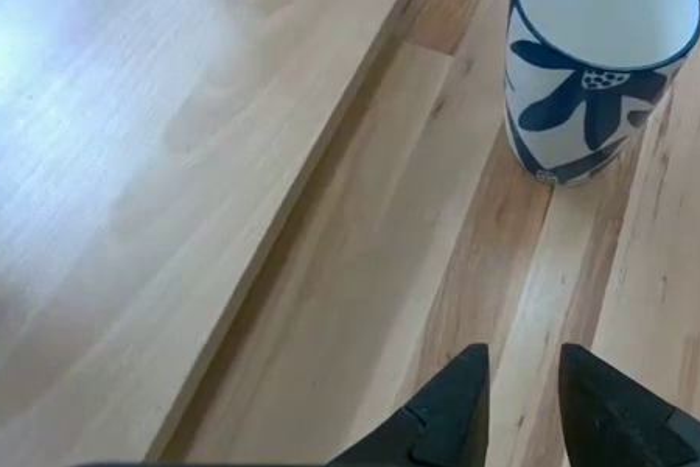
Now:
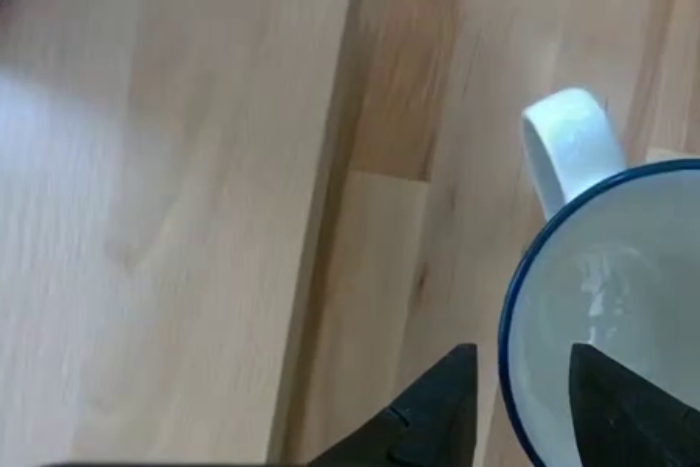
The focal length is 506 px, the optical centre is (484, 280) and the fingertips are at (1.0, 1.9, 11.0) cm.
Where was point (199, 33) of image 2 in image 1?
out of view
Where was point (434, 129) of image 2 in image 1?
[464, 30]
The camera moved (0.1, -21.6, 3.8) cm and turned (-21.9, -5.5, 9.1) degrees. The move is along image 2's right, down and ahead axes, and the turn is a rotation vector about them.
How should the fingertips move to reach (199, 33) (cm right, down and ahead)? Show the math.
Same point in image 1: out of view, so can't triangulate
Depth by eye: about 17.2 cm
Right of the camera: about -9.8 cm
Down from the camera: about -8.5 cm
From the fingertips = (right, down, depth) - fingertips = (-9.8, -8.5, 17.2) - (1.0, 1.9, 11.0) = (-10.8, -10.4, 6.2) cm
Between the fingers? no
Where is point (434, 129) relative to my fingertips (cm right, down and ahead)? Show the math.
Same point in image 1: (464, 30)
Lens distortion: small
Without the rotation = (464, 30) rotated by (21.9, 5.5, -9.1) degrees = (443, -278)
Disparity in y = -278 - 129 = -407 px
Pixels from centre = -278 - 280 = -558 px
Depth = (focal length * move down - pixels from centre * move ahead) / disparity = (506 * (-21.6) - (-558) * 3.8) / (-407) = (-10929.6 - (-2120.4)) / (-407) = -8809.2 / (-407) = 21.6 cm
Right of the camera = (x - centre x) * depth / focal length = (434 - 484) * 21.6 / 506 = -2.1 cm
Down from the camera = (y - centre y) * depth / focal length = (129 - 280) * 21.6 / 506 = -6.4 cm
From the fingertips = (right, down, depth) - fingertips = (-2.1, -6.4, 21.6) - (1.0, 1.9, 11.0) = (-3.1, -8.3, 10.6) cm
Between the fingers? no
